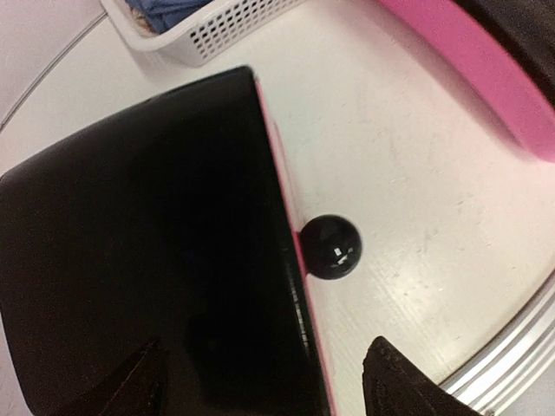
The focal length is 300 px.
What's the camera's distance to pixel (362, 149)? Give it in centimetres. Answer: The camera is 28.7 centimetres from pixel (362, 149).
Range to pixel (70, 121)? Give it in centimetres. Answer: Estimated at 35.6 centimetres.
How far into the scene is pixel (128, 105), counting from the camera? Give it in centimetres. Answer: I'd say 34.0 centimetres.
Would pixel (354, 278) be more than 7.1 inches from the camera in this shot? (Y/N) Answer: Y.
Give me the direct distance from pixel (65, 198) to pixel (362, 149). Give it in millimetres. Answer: About 260 millimetres.
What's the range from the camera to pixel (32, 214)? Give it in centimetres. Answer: Roughly 12.5 centimetres from the viewpoint.
